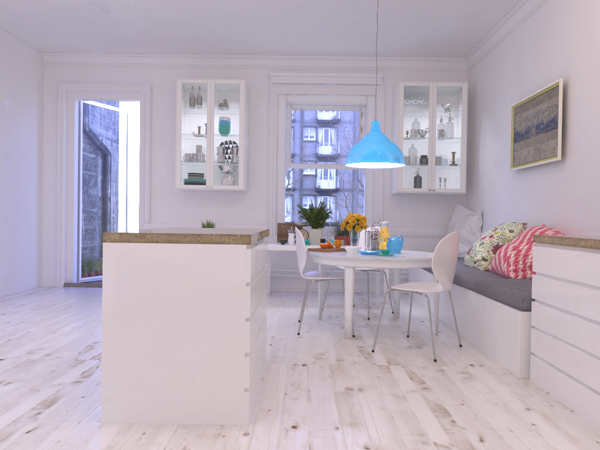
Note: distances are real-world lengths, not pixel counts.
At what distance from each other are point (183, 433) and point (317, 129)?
500 cm

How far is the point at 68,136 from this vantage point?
6609 millimetres

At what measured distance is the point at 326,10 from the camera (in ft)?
16.5

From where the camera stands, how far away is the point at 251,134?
6.54 meters

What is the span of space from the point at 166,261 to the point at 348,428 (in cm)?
108

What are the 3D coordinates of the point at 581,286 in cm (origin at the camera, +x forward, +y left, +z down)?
(247, -134, 29)

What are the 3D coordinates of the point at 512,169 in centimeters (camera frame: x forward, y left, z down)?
(490, -200, -53)

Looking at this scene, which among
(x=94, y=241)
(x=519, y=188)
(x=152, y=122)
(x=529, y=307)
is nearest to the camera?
(x=529, y=307)

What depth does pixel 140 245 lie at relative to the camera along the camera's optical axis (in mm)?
2286

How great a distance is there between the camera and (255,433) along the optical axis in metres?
2.20

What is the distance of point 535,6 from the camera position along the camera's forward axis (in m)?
4.57

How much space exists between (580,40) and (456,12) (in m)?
1.49

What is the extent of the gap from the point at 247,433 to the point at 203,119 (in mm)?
4572

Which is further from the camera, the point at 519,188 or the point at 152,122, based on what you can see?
the point at 152,122

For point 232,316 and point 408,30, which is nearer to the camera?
point 232,316

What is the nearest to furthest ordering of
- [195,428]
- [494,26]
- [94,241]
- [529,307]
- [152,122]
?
[195,428]
[529,307]
[494,26]
[152,122]
[94,241]

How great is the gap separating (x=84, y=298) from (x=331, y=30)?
3.95 metres

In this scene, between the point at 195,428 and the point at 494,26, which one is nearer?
the point at 195,428

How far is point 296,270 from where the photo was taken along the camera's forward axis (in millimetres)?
6486

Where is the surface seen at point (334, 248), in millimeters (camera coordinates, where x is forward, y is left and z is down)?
(4645, -312, 207)

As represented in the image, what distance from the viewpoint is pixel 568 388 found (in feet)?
8.44

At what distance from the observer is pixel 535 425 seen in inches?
92.1

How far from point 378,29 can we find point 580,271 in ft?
12.6
